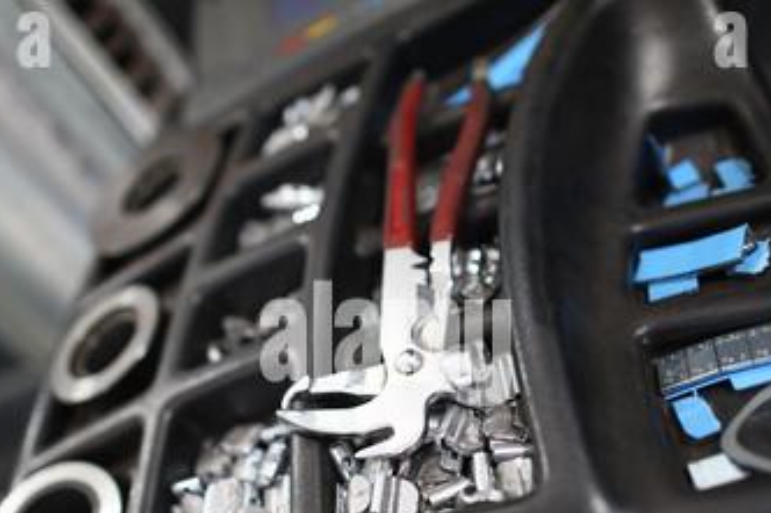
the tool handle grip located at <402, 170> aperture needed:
1.6 centimetres
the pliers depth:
56.8 centimetres
